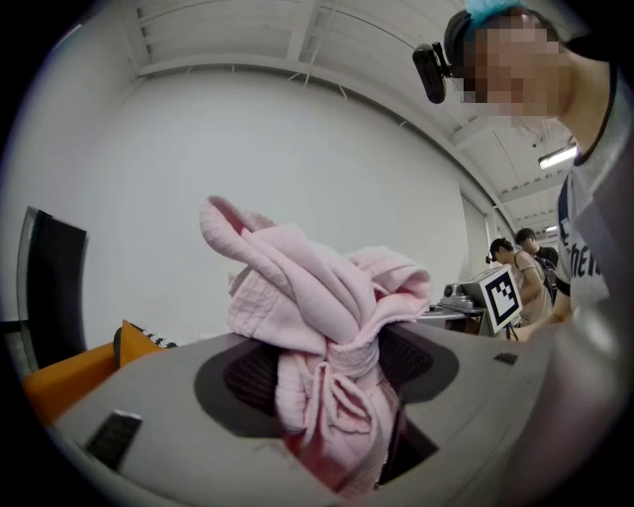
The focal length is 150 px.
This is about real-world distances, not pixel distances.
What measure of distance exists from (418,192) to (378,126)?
0.74 meters

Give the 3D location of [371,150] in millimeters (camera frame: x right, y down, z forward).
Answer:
(402, -810, 1010)

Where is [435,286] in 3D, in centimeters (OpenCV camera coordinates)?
(87.3, 26.2, 96.5)

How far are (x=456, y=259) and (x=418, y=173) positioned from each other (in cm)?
86.8

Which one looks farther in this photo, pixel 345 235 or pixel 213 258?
pixel 345 235

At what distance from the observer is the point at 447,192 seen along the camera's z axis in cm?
124.1

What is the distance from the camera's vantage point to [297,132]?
2.836ft

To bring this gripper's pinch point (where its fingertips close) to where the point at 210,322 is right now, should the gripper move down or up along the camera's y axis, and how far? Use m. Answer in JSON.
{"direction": "down", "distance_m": 0.267}

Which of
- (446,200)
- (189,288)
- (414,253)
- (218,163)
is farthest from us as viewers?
(446,200)

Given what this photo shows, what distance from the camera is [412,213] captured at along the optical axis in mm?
1008

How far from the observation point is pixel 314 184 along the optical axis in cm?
82.4

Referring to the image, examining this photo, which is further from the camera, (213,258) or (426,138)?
(426,138)

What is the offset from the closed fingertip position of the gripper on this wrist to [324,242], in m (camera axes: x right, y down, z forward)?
(0.011, -0.108, 0.669)

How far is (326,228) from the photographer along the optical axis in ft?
2.60

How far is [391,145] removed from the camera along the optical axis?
1096mm

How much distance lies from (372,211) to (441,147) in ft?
5.56

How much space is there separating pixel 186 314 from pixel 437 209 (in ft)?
6.24

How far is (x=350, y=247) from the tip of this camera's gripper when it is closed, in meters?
0.72

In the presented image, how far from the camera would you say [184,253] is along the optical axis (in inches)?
22.54

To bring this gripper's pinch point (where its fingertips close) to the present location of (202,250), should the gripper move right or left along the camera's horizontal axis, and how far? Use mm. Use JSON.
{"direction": "left", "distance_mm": 569}

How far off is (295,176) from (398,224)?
73.3cm

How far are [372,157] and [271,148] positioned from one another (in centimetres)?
73.2

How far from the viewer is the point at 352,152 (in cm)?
94.7

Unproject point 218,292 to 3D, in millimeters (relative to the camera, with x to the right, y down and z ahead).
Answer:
(-468, 184, 594)

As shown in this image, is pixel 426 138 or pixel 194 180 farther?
pixel 426 138

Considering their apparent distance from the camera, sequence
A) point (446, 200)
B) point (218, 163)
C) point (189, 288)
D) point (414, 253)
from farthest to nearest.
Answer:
1. point (446, 200)
2. point (414, 253)
3. point (218, 163)
4. point (189, 288)

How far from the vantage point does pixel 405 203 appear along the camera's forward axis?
100.3 cm
